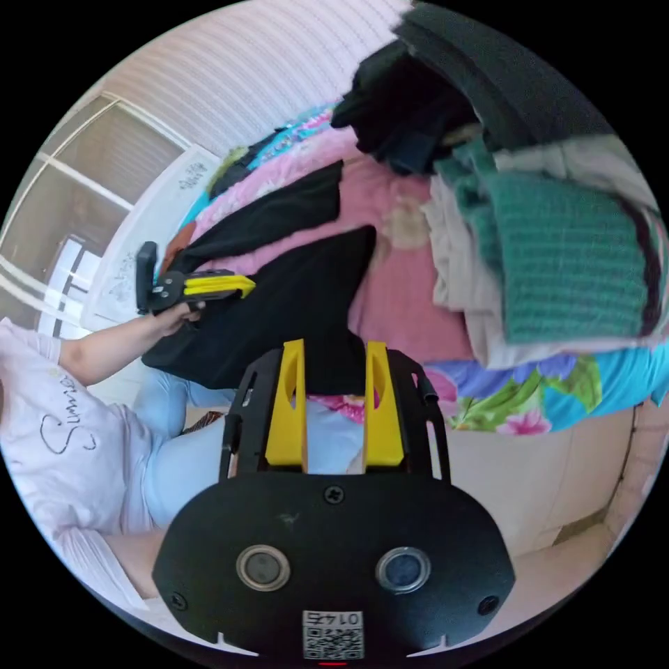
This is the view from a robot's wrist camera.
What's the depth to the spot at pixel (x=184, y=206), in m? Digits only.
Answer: 1.188
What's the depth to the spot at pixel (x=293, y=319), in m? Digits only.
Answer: 0.268
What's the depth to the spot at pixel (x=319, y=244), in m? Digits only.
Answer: 0.278
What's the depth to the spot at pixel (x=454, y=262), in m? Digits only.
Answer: 0.134
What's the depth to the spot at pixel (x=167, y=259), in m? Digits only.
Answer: 0.740
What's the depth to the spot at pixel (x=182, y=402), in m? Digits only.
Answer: 0.597
